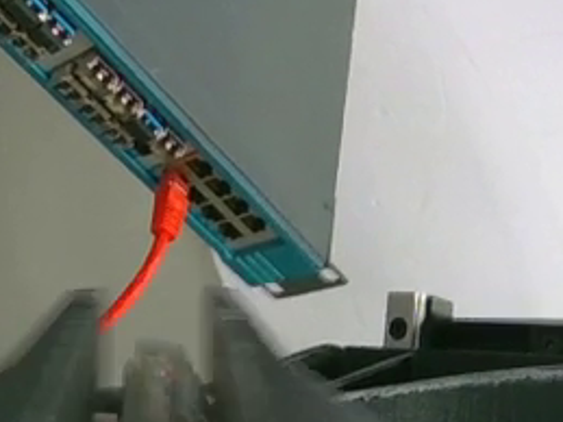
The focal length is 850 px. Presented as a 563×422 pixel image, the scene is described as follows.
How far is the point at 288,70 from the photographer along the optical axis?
429mm

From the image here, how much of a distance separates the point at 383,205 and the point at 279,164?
0.488 meters

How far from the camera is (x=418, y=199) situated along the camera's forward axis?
2.827ft

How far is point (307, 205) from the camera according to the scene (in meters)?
0.411

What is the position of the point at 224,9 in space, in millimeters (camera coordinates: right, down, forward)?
(-26, -93, 391)

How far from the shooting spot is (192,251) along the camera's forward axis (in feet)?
2.850

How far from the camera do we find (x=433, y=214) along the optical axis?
2.816ft

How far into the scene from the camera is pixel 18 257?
65.3 cm

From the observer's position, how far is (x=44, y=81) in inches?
12.96

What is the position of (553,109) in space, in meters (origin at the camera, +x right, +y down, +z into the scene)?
(0.238, -0.091, 0.800)

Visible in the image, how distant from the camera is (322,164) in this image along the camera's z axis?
0.435 m

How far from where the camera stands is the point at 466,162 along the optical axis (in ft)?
2.748

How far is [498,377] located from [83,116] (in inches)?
8.69

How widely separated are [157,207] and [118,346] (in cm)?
39.7

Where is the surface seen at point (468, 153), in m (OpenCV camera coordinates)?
(0.172, -0.055, 0.835)

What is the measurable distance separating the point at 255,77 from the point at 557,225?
0.495 meters

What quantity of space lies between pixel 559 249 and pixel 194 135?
553mm
